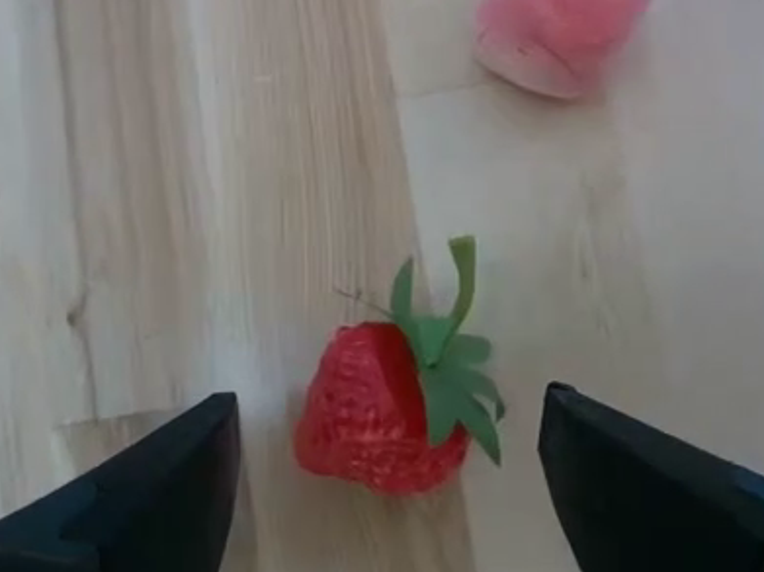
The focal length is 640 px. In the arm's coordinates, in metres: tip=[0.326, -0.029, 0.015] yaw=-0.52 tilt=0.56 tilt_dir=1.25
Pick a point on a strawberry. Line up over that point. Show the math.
Strawberry: pixel (391, 403)
Going straight down, the gripper lands at: (385, 417)
Error right in the image ≈ 0.001 m
Error up in the image ≈ 0.002 m
Image right, in the arm's axes = (cos(yaw), sin(yaw)) = (cos(-0.52), sin(-0.52)) = (0.868, -0.497)
Image up, in the arm's axes = (-sin(yaw), cos(yaw)) = (0.497, 0.868)
Move = error right × image right + error up × image up = 0.001 × (0.868, -0.497) + 0.002 × (0.497, 0.868) = (0.002, 0.001) m
Target = tip + move = (0.326, -0.029) + (0.002, 0.001) = (0.328, -0.028) m
Distance to move = √(0.002² + 0.001²) = 0.002 m
Lined up already (within 0.02 m)? 0.002 < 0.02, so yes
